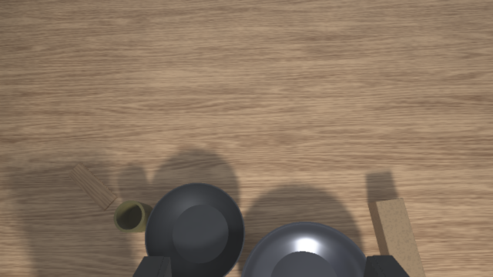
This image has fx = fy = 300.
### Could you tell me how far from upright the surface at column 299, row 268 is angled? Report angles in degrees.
90

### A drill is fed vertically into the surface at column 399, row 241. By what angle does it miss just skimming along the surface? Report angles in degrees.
90

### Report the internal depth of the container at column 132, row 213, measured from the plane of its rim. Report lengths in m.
0.038

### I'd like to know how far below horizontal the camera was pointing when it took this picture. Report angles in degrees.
72

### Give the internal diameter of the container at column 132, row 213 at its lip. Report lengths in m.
0.035

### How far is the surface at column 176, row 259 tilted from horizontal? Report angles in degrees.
47

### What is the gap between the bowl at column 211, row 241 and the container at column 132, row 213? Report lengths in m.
0.004

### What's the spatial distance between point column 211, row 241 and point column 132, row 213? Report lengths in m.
0.122

